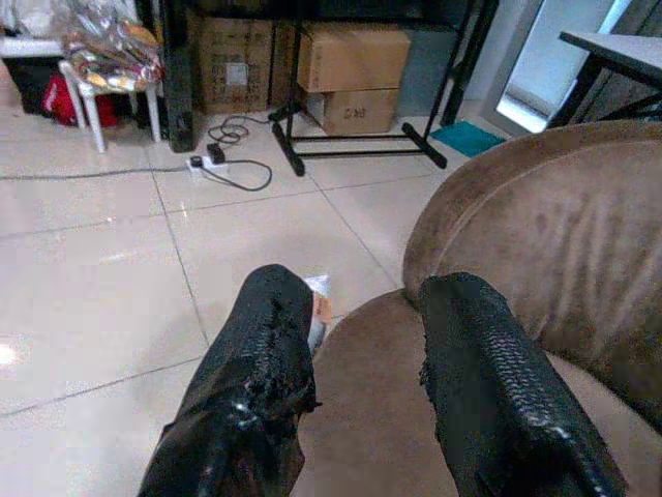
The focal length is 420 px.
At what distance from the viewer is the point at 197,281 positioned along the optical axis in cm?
114.2

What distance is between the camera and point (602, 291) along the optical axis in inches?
22.62

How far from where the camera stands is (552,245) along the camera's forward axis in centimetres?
56.9

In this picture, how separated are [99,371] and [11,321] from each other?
26.2 centimetres

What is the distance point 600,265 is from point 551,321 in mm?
106

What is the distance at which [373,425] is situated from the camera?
506mm

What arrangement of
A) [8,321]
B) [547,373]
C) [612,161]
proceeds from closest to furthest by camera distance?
[547,373], [612,161], [8,321]

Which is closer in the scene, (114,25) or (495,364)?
(495,364)

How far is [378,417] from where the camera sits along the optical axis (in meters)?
0.512

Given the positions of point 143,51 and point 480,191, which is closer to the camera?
point 480,191

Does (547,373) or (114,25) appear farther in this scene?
(114,25)

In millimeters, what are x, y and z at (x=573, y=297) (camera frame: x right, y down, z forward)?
(336, 73, 590)

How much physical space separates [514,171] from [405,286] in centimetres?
23.3

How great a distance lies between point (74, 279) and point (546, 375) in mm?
1244

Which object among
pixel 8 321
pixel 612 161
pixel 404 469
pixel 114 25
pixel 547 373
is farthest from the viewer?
pixel 114 25

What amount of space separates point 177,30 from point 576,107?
118.7 centimetres

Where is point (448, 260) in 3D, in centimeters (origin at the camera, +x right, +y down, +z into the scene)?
(16.2, 2.1, 59.6)

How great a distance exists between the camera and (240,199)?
56.41 inches

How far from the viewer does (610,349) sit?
597mm

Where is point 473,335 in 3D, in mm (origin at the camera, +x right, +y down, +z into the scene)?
(24, 15, 72)

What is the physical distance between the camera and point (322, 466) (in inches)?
18.68

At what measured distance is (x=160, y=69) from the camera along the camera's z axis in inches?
55.95

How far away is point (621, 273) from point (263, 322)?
624 millimetres
